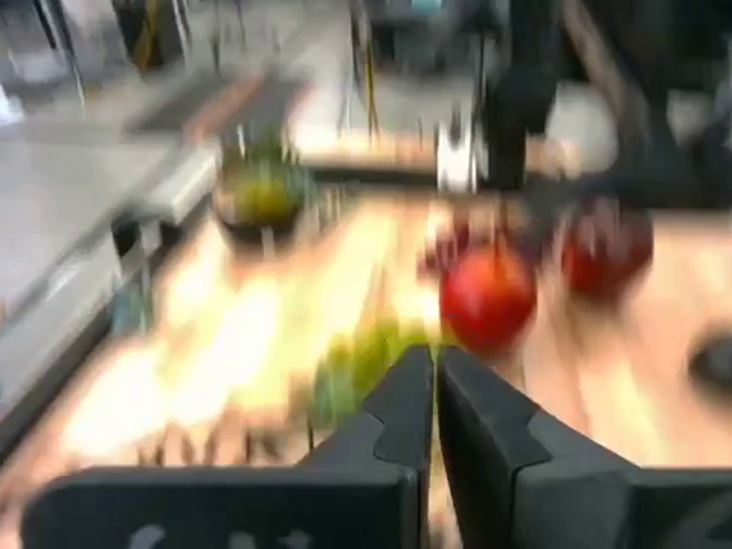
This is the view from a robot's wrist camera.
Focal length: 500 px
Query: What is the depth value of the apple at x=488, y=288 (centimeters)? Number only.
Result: 37.6
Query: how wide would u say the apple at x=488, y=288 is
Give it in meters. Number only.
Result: 0.074
